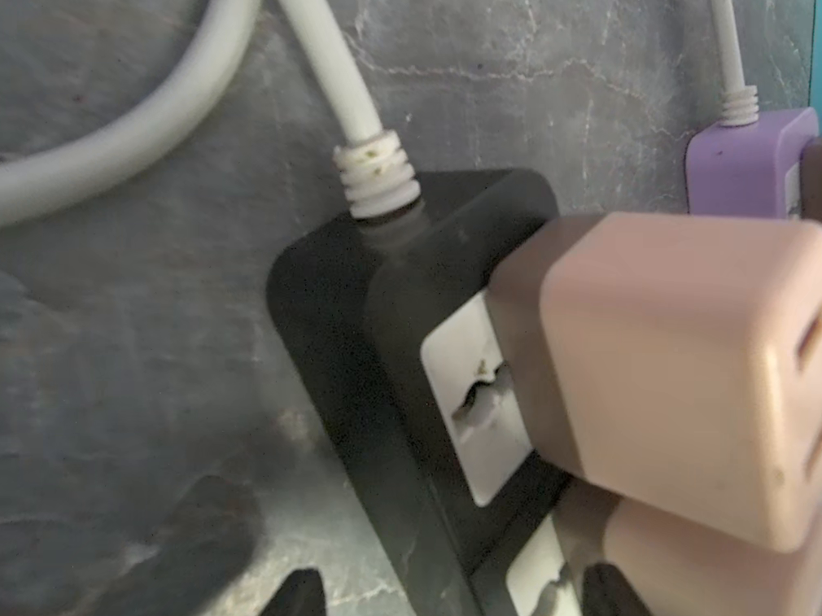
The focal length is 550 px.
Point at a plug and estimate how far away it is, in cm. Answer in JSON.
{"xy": [664, 321], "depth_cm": 7.1}
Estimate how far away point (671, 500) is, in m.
0.086
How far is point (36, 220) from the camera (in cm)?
7.7
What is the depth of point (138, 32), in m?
0.083
